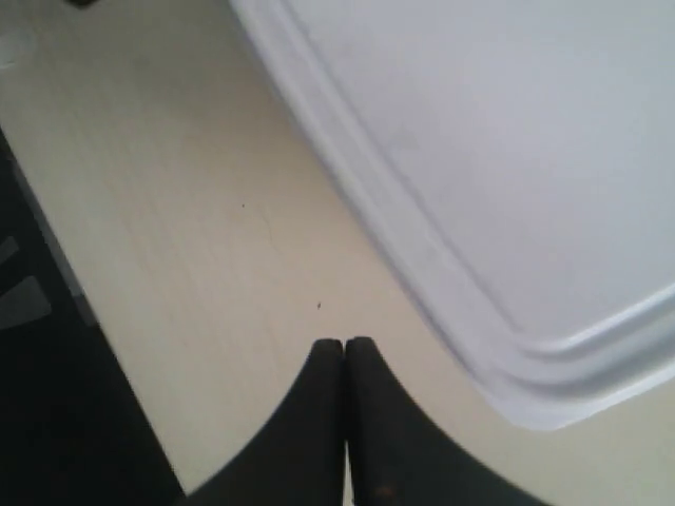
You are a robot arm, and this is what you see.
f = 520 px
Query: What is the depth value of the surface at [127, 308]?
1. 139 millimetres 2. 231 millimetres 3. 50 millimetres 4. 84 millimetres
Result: 2
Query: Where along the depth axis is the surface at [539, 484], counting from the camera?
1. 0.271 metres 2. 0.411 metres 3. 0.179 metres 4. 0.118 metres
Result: 3
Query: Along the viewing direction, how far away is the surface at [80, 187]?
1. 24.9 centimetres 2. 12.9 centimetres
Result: 1
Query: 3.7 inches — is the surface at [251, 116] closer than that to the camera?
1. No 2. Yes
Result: 1
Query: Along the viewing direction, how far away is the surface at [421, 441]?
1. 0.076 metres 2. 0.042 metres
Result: 1
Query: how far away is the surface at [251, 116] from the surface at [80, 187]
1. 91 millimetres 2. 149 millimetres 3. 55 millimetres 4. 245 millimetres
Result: 1
